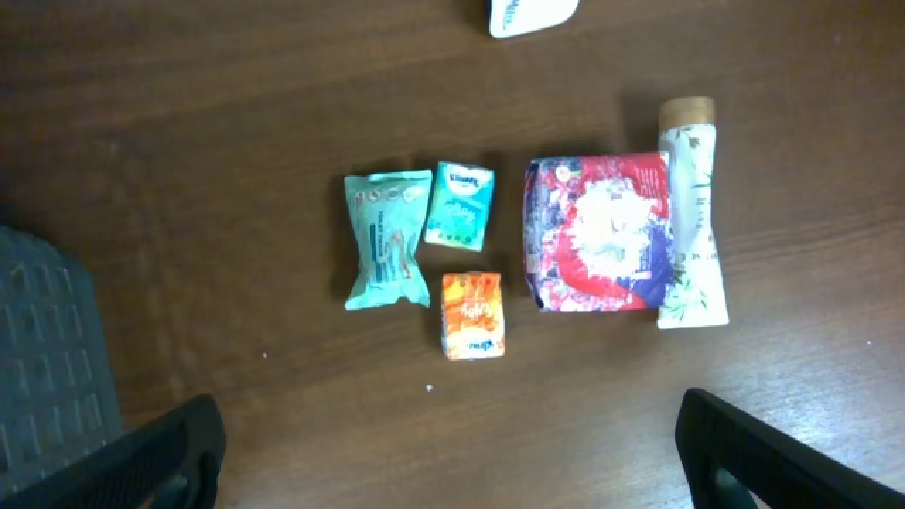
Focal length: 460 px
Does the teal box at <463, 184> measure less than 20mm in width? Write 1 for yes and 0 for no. 0
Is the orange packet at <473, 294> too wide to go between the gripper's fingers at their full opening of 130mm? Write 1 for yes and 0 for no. 0
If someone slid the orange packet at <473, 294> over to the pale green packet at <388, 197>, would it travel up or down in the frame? up
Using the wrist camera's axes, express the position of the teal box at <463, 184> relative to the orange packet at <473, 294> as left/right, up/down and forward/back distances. 9mm to the left, 99mm up, 7mm forward
